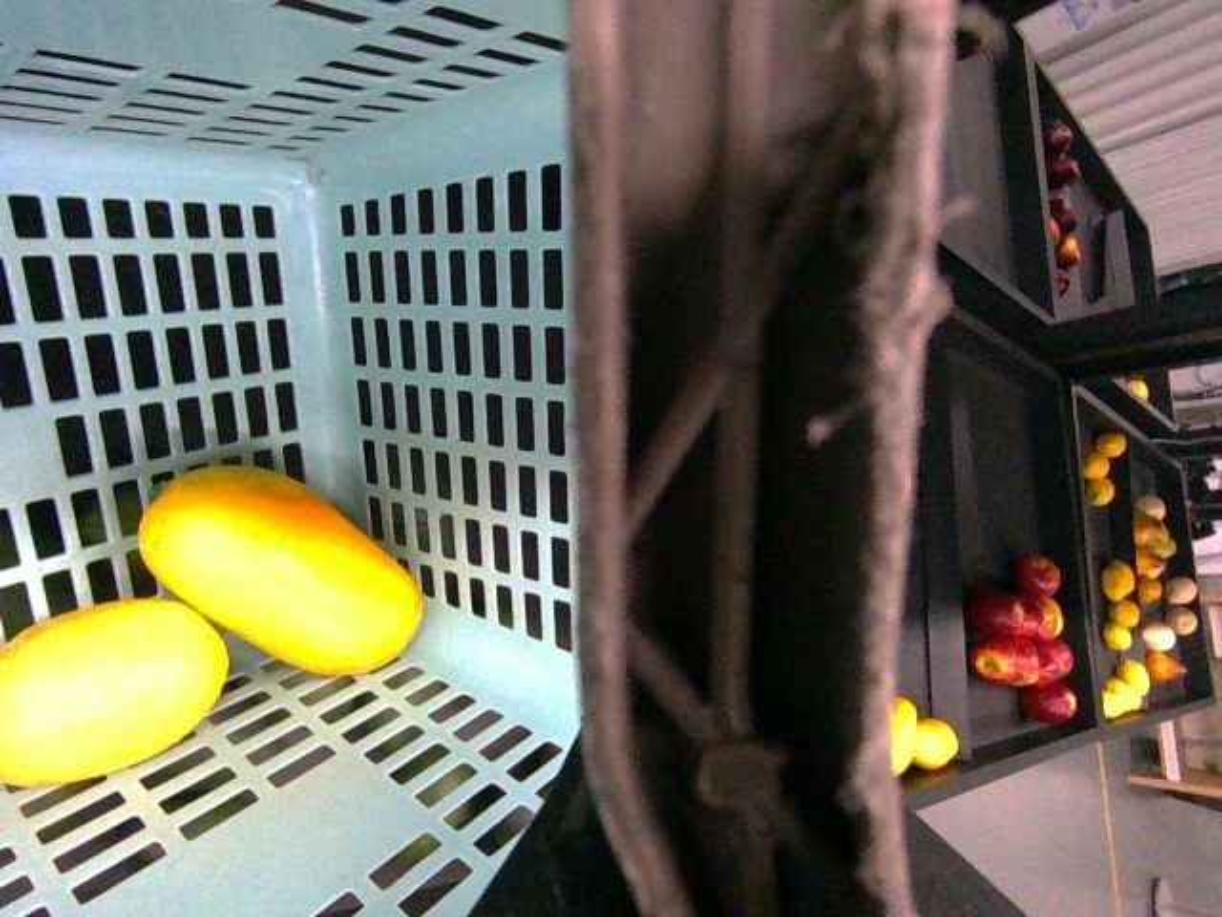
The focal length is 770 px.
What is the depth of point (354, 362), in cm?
32.4
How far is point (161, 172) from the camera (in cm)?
27.5
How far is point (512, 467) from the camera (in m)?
0.282
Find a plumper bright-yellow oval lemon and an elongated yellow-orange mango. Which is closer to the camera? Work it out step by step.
Plumper bright-yellow oval lemon: at (102, 690), depth: about 24.4 cm
Elongated yellow-orange mango: at (279, 566), depth: about 27.6 cm
Depths: 24.4 < 27.6
Answer: plumper bright-yellow oval lemon
